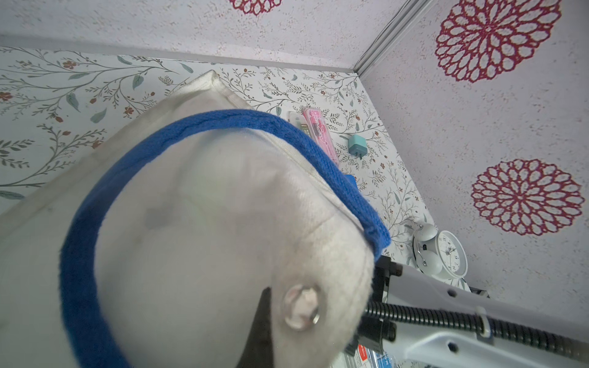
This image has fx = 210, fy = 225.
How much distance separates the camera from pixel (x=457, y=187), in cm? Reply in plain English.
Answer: Measured from the camera, pixel (x=457, y=187) is 58.5 cm away.
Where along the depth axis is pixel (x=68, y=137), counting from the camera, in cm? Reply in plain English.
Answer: The estimated depth of pixel (x=68, y=137) from the camera is 28.9 cm.
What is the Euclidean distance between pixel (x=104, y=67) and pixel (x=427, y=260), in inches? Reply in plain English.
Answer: Measured point to point, pixel (x=104, y=67) and pixel (x=427, y=260) are 28.9 in apart.
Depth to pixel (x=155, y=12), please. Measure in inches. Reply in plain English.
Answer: From the lens, pixel (x=155, y=12) is about 14.6 in away.
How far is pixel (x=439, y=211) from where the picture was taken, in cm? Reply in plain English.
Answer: The distance from the camera to pixel (x=439, y=211) is 63.3 cm.
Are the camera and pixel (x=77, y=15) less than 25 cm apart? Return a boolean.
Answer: False
